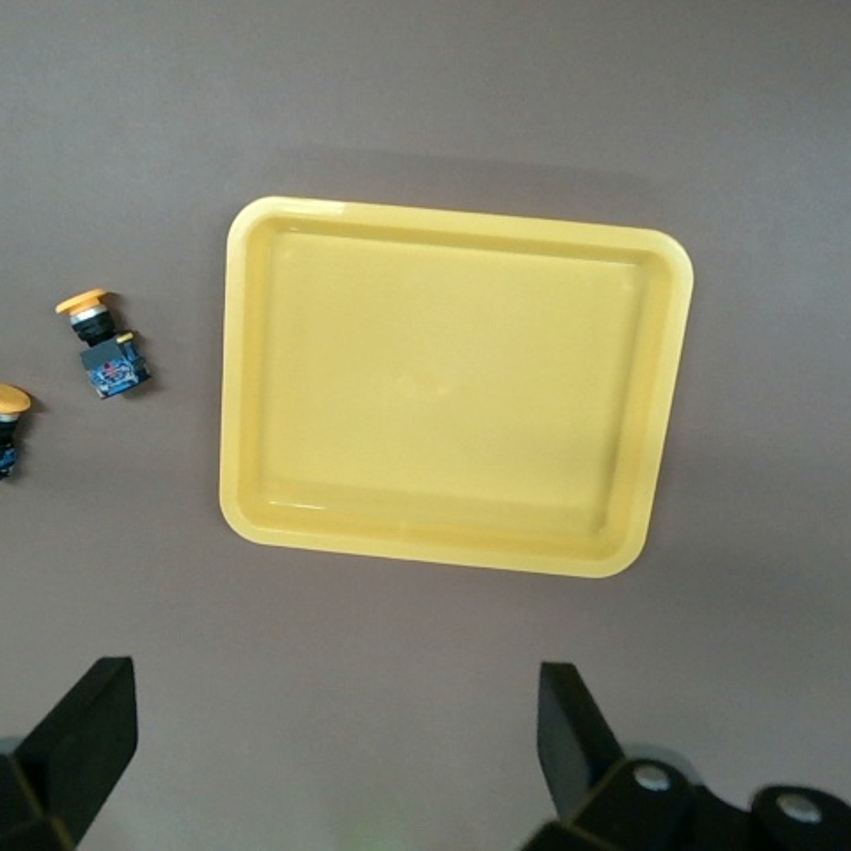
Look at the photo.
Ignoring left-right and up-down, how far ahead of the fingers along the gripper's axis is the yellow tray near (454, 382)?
The yellow tray near (454, 382) is 37.9 cm ahead.
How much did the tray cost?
I can't tell the tray's price from a photo.
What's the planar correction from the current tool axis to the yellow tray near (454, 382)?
6.4 cm to the right and 5.2 cm up to line up with the yellow tray near (454, 382).
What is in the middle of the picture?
An empty yellow tray
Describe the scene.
An empty yellow rectangular tray lies on a plain grey surface. To its left are two small parts with orange caps and blue and black bodies, one of them cut off by the photo's edge. Black gripper fingers reach in from the bottom corners.
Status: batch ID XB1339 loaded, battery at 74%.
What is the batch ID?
The batch ID is XB1339.
